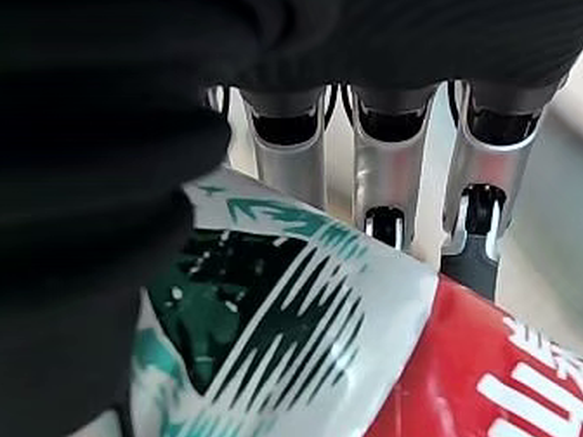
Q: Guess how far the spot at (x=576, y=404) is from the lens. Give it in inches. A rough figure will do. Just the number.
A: 3
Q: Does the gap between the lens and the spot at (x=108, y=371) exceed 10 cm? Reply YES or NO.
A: NO
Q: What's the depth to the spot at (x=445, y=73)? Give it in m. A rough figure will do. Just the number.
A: 0.08
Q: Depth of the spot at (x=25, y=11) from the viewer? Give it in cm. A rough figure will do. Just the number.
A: 4
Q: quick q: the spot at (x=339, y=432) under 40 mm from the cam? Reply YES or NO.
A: NO
